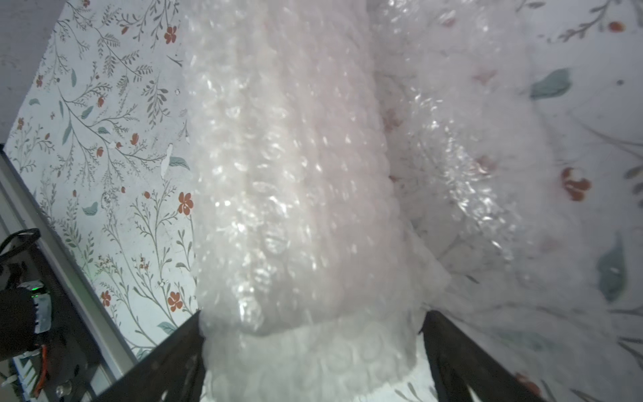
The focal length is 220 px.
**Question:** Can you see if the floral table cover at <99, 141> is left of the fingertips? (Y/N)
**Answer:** Y

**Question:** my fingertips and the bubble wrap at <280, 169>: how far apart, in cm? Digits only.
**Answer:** 6.4

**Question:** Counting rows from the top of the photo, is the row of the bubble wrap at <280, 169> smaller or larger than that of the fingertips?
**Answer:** smaller

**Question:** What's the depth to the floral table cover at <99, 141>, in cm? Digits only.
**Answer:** 25.3

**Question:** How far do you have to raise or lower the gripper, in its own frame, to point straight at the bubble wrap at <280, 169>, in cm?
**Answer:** 6.2 up

